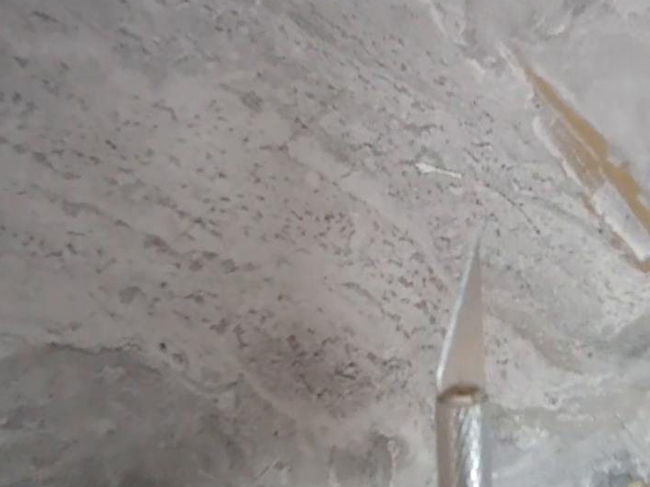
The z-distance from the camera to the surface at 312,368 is 133 mm.
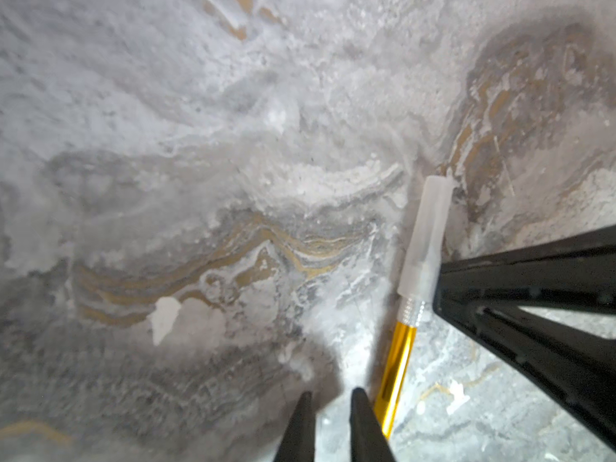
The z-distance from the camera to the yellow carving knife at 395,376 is 100 mm.
